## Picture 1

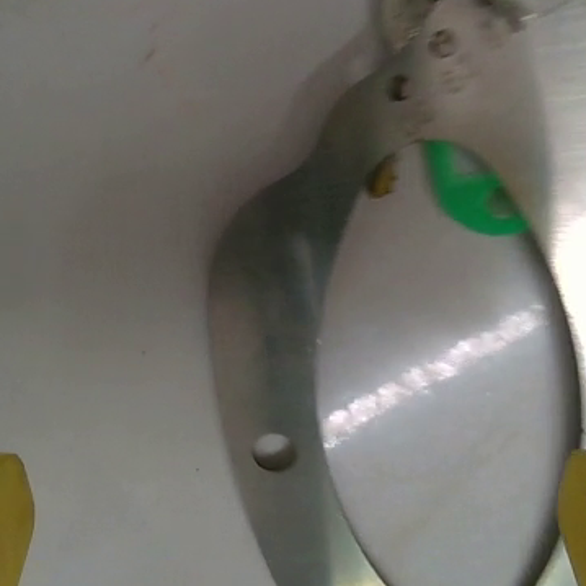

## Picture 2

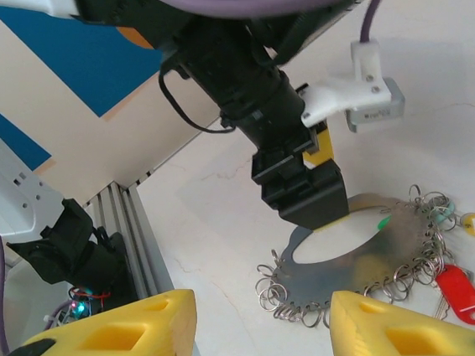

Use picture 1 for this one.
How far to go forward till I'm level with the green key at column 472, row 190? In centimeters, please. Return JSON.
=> {"answer_cm": 4.1}
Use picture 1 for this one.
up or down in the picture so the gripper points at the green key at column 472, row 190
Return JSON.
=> {"answer": "up"}
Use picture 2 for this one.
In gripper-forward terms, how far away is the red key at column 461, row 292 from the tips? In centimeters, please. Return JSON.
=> {"answer_cm": 12.1}
